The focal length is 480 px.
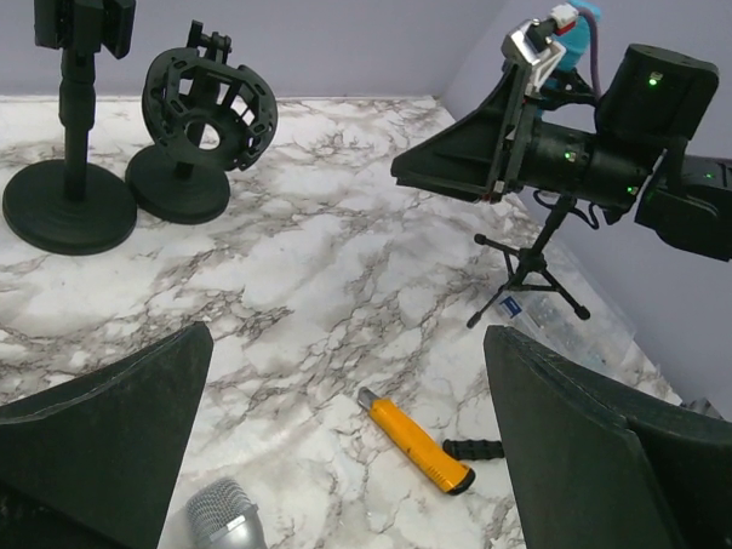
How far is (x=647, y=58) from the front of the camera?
336mm

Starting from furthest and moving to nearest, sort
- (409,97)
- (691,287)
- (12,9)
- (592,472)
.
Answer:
(409,97) > (691,287) > (12,9) > (592,472)

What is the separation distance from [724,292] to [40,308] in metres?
0.894

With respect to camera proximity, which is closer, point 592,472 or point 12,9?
point 592,472

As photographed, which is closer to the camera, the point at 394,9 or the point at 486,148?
the point at 486,148

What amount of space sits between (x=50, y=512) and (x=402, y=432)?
422 mm

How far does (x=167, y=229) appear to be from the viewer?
0.497 m

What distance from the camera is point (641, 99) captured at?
350 mm

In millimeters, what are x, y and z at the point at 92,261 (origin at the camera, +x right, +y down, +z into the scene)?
(-254, -12, 441)

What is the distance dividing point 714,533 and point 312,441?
41.3 centimetres

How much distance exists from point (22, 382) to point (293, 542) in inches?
9.71

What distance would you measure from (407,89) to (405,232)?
1.233ft

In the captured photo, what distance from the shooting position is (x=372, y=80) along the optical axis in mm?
830

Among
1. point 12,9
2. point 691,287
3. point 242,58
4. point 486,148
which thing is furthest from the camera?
point 691,287

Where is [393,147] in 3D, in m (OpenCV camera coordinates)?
(0.045, -0.211, 0.789)

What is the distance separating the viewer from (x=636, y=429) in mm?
71

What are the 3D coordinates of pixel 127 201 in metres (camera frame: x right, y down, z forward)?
(-0.239, -0.073, 0.477)

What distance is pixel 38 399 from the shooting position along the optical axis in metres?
0.089

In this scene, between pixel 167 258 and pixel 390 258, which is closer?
pixel 167 258

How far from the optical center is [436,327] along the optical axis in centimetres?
60.0

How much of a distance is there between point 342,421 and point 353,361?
6.9 centimetres

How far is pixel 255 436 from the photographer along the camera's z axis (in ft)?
1.374

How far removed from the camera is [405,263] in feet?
2.097
